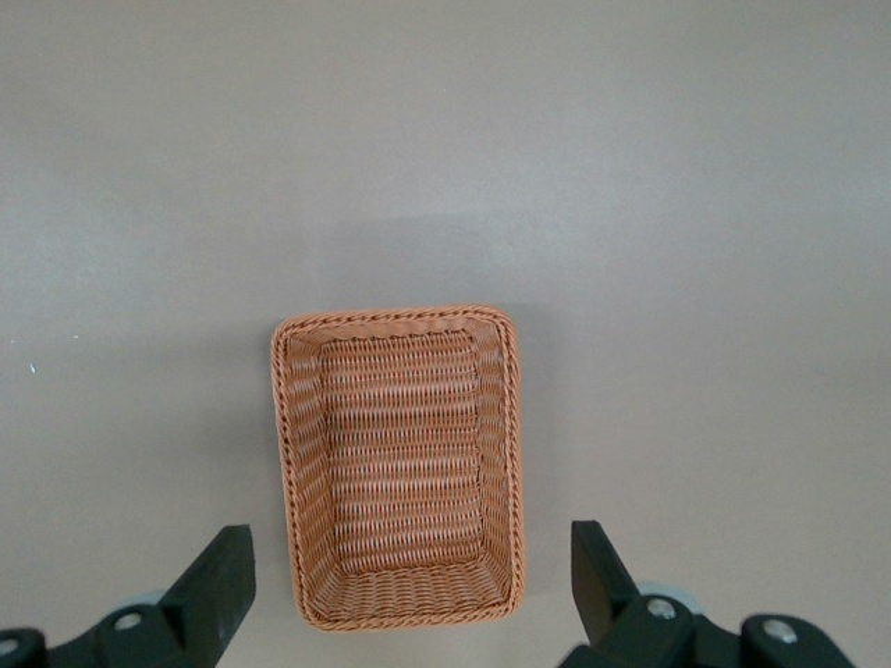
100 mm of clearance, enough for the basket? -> no
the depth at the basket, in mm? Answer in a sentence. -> It's roughly 603 mm from the lens.
